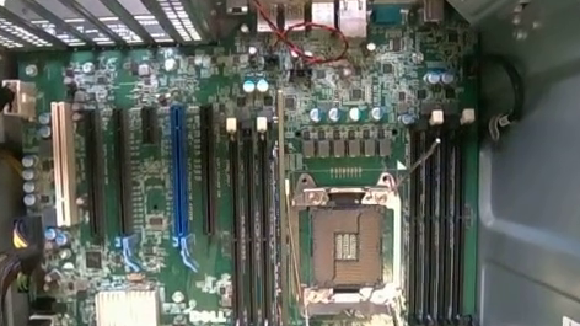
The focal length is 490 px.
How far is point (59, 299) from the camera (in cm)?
35.8
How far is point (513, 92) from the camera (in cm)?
28.5
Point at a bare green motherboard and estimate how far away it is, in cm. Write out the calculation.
Location: (193, 240)
Edge pixels: (46, 235), (475, 206)
Size in pixels = √((475 - 46)² + (235 - 206)²) = 430 px
Real size ≈ 30.3 cm
Depth = focal length · real size / size in pixels = 490 · 30.3 / 430 = 34.5 cm
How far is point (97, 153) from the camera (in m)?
0.340
